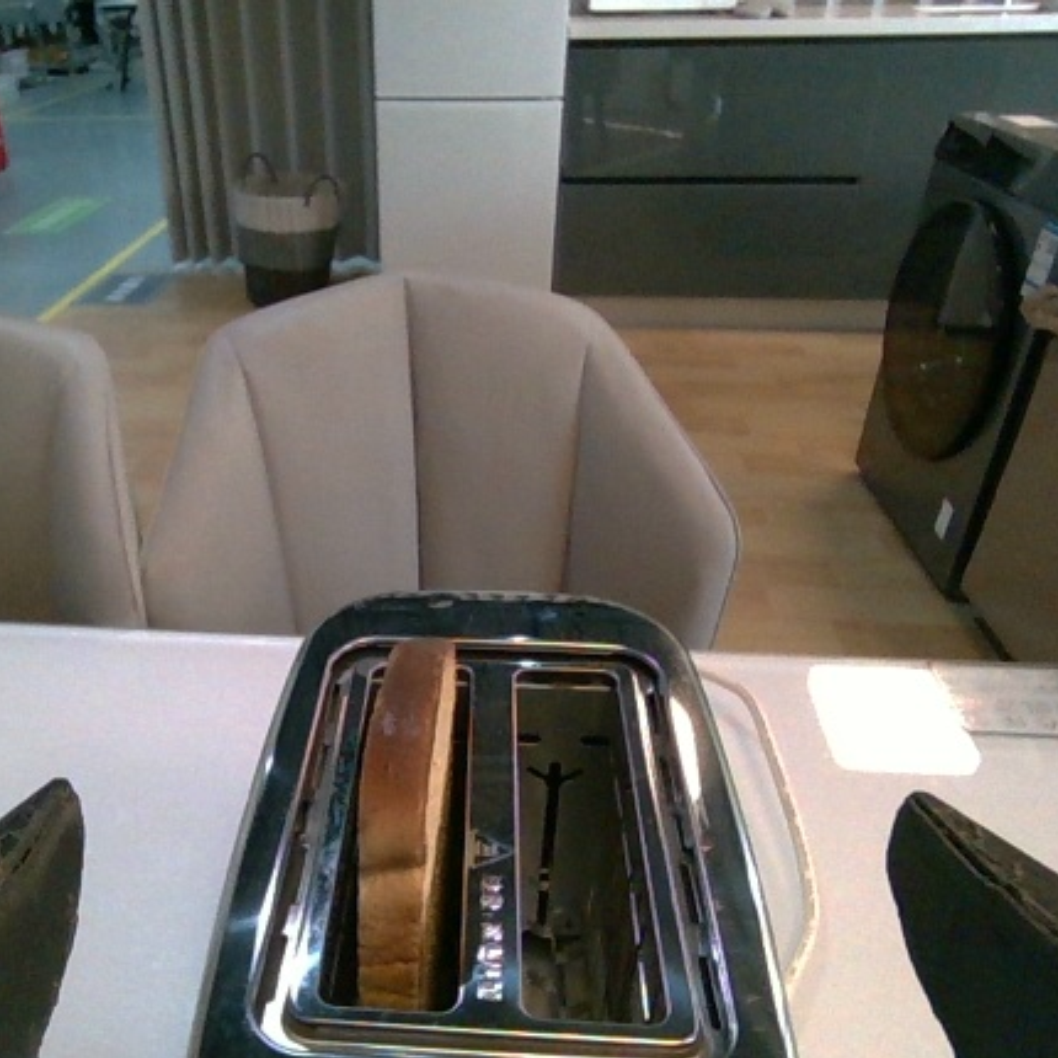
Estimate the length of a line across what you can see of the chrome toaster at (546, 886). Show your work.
True span ≈ 15.2 cm
Edges: (227, 886), (759, 886)
Span in the image = 759 − 227 = 532 px
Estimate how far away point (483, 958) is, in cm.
25.6
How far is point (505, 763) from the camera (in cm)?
32.0
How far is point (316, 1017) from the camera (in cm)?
24.4
